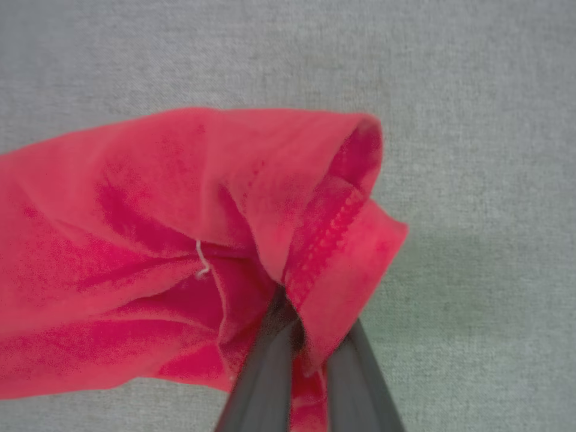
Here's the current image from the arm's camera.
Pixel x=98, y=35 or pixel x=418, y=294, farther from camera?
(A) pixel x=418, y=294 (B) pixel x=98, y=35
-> (B)
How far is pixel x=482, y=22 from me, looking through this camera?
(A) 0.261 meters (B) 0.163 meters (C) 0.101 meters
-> (B)
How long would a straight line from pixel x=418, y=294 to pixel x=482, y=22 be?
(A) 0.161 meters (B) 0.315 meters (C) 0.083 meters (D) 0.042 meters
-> (A)
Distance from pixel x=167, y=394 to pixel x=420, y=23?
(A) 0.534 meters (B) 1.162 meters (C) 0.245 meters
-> (C)
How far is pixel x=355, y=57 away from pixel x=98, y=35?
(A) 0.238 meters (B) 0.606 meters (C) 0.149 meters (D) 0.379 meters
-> (C)
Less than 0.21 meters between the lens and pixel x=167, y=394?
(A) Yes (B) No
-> (A)
